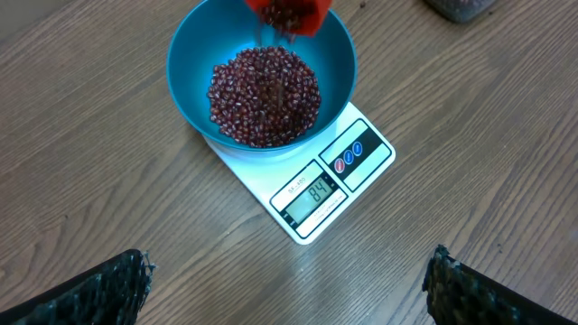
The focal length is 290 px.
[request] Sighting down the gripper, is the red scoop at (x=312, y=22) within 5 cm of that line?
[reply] No.
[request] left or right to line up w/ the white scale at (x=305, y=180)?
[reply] right
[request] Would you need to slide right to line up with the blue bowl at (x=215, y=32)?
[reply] No.
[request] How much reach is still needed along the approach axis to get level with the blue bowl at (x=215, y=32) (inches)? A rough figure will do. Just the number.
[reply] 10
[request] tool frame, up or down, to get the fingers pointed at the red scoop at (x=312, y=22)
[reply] up
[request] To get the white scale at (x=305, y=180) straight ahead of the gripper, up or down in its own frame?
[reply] down
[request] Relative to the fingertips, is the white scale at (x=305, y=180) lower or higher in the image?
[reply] Higher.
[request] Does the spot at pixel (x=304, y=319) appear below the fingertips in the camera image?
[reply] Yes.
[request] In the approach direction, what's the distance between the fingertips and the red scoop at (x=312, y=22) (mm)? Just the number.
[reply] 133
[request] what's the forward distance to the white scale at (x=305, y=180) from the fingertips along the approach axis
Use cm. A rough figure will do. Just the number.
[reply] 20
